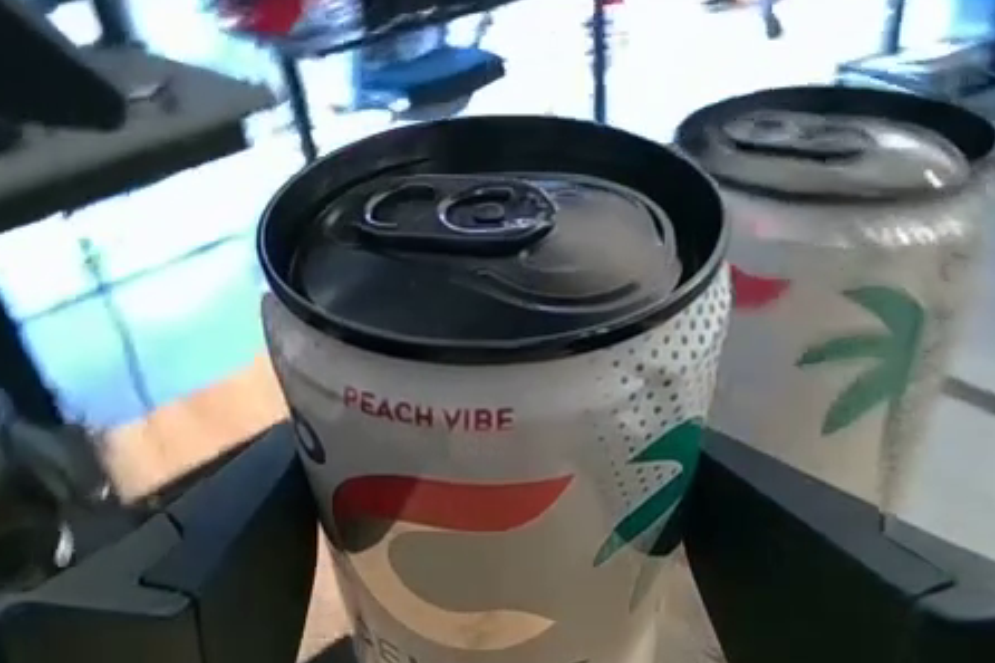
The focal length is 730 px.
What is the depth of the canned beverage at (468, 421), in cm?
7.9
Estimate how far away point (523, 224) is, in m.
0.080
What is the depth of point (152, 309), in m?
2.475
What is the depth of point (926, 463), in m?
1.499
